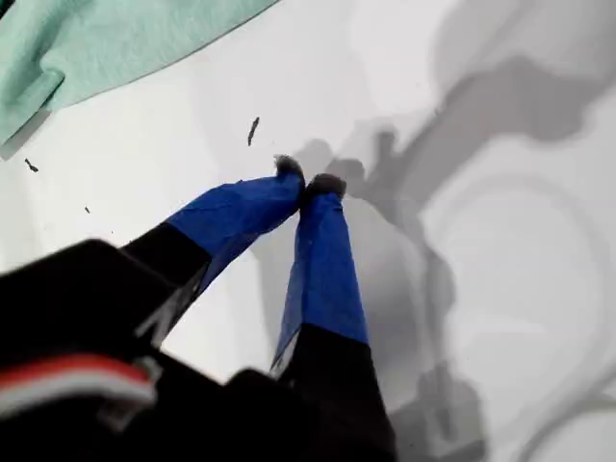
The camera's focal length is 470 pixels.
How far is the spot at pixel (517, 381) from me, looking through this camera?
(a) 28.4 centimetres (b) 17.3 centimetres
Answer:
b
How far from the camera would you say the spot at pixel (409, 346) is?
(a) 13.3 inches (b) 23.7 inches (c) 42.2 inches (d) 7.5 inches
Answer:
d
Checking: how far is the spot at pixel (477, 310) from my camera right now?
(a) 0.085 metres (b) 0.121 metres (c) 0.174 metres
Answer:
c
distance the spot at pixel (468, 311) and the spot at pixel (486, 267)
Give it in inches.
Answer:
0.7 inches
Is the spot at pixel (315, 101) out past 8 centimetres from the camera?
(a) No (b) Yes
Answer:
b
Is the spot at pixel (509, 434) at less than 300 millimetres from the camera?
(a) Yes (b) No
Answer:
a
